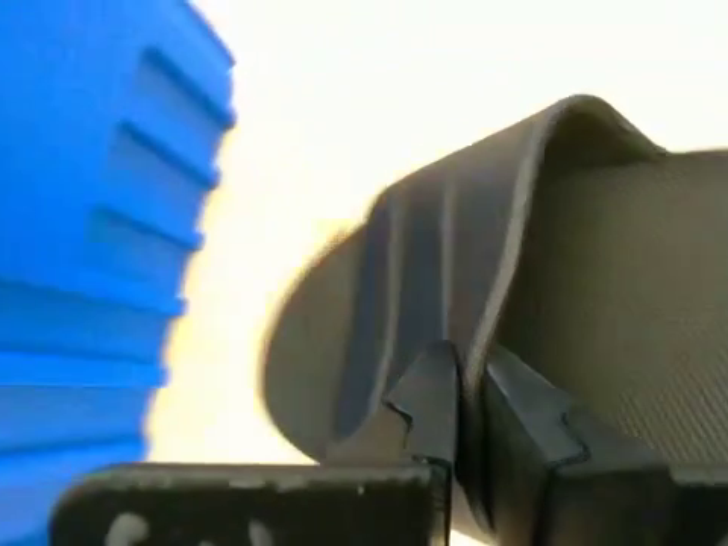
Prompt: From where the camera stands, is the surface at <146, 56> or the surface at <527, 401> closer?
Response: surface at <527, 401>

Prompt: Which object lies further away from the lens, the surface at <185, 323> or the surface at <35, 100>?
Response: surface at <185, 323>

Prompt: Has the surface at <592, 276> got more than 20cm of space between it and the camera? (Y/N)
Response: N

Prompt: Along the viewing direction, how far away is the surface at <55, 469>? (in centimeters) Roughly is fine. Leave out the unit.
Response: 16

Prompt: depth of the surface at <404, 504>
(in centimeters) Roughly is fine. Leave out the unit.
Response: 3

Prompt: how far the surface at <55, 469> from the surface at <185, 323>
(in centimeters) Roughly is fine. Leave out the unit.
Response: 7

